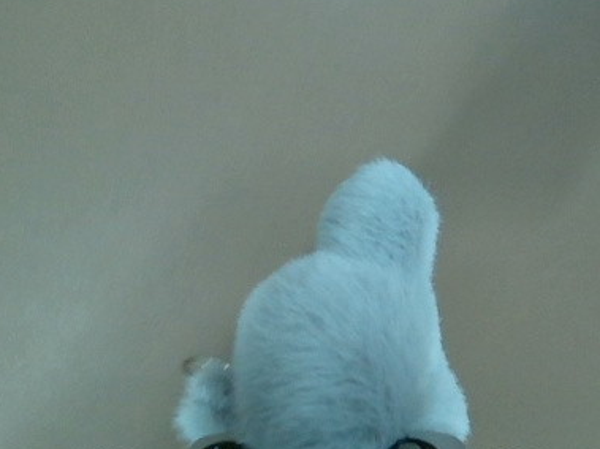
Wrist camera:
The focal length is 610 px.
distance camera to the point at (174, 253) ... 34.4 centimeters.
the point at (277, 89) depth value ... 31.6 centimeters.
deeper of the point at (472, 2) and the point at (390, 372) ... The point at (472, 2).
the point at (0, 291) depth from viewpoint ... 35.6 centimeters.
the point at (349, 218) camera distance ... 15.5 centimeters.
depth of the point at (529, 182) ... 31.7 centimeters.
